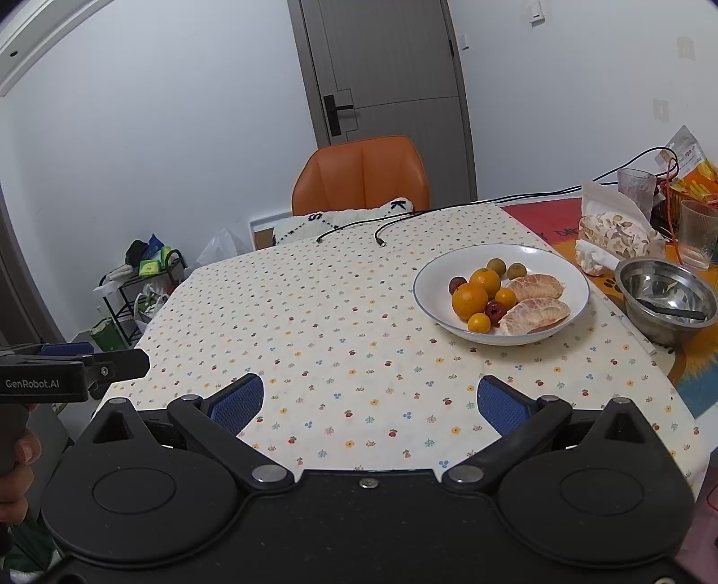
pixel (257, 192) distance to camera	1.82 m.
line length pixel (595, 433) to pixel (479, 60)	1.84 m.
depth of pixel (235, 325)	0.47 m.
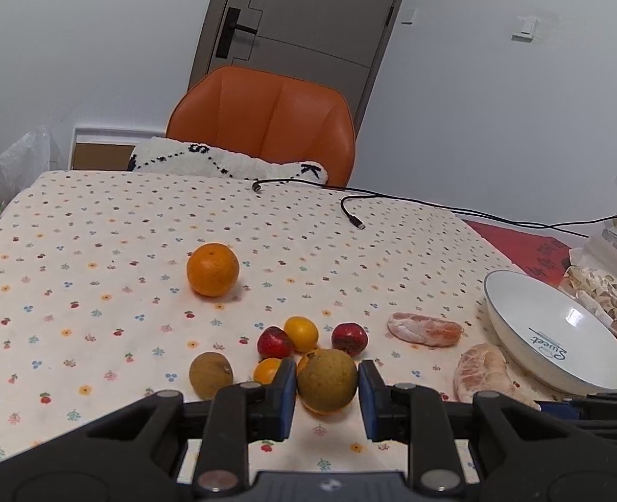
pixel (344, 217) distance to camera	0.54 m.
line length pixel (373, 30) to pixel (102, 106)	1.33 m.
depth of pixel (102, 106)	1.41 m.
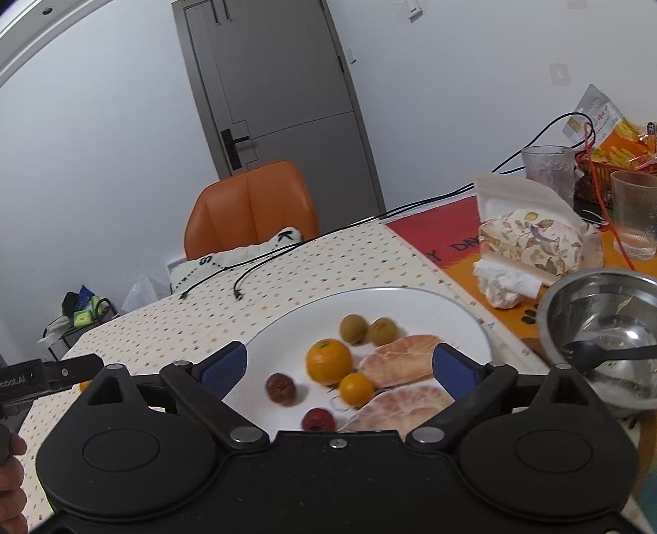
pixel (305, 89) distance to camera	1.57 m.
line length pixel (477, 191) to pixel (305, 89)	1.59 m.
depth of pixel (179, 155)	1.54 m.
